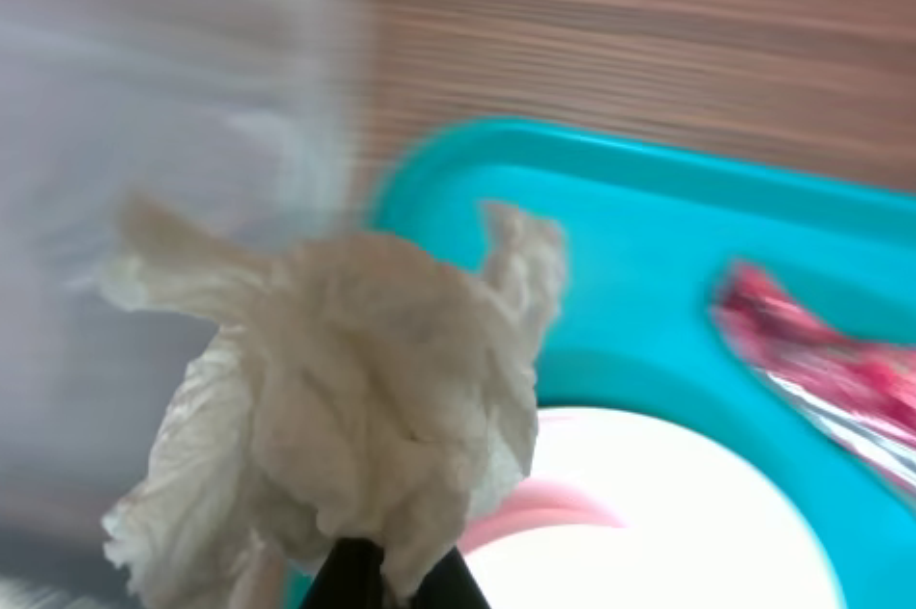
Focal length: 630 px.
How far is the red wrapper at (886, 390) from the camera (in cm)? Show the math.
Actual size ~ 4.1 cm
Edge pixels: (849, 448), (914, 348)
Size in pixels = sqrt((914 - 849)**2 + (448 - 348)**2) = 119 px
Distance = focal length * actual size / size in pixels = 630 * 4.1 / 119 = 21.7 cm
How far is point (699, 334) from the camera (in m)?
0.235
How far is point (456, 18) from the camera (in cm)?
23.5
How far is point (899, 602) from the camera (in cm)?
23.6
